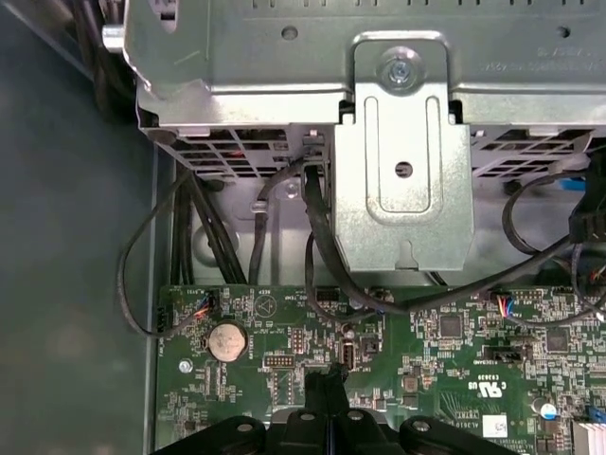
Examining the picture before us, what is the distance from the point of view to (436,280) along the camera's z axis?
0.21 metres

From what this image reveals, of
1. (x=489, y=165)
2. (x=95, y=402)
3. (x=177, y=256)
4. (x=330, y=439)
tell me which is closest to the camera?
(x=330, y=439)

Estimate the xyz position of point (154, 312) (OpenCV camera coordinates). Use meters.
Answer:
(-0.081, 0.044, 0.205)

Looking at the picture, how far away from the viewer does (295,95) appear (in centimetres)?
13.8

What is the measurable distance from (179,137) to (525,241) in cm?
20.3

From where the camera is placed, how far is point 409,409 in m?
0.20

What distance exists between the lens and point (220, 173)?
0.697 feet

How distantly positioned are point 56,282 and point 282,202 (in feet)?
0.42

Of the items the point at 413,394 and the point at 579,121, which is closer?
the point at 579,121

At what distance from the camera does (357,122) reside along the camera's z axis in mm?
135

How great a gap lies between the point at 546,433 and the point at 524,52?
193 millimetres

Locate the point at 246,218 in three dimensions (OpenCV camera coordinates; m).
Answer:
(-0.034, -0.009, 0.233)

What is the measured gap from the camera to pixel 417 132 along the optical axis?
0.439 ft

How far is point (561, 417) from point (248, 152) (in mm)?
217

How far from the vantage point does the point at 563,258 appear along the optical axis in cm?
20.5

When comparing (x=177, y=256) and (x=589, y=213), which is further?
(x=177, y=256)

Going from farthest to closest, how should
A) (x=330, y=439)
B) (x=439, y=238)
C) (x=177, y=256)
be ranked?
1. (x=177, y=256)
2. (x=439, y=238)
3. (x=330, y=439)

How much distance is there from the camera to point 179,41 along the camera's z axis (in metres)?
0.11

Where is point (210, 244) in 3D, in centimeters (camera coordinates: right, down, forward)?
(-5.4, 0.7, 22.3)

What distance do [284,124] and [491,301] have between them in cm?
15.2

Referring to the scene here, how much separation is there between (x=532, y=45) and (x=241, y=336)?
0.18 metres

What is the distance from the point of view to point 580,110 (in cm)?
13.6
